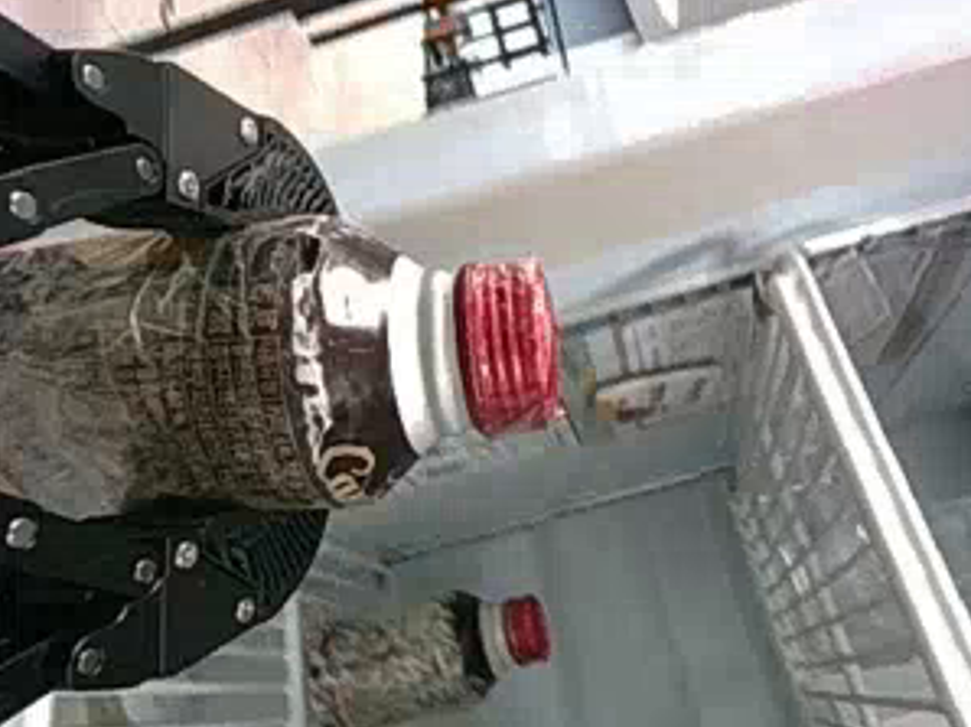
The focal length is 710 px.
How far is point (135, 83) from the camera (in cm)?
11.8
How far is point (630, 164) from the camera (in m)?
0.224
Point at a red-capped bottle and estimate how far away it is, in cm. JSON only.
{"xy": [249, 366], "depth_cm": 12.4}
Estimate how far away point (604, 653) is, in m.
0.526
